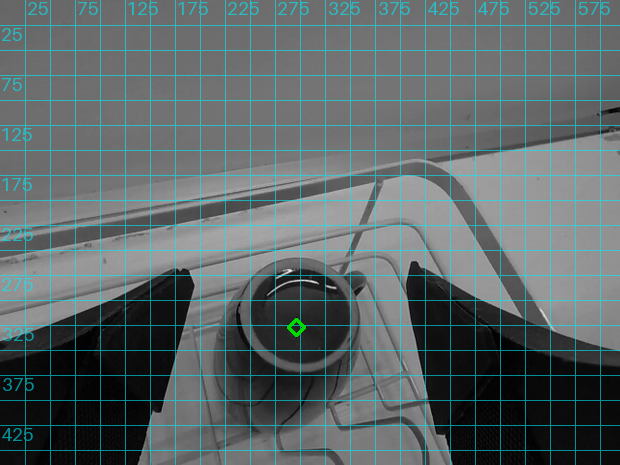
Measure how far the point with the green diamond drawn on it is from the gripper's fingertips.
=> Distance from the claw tips to the point with the green diamond drawn on it is estimated at 21 mm.
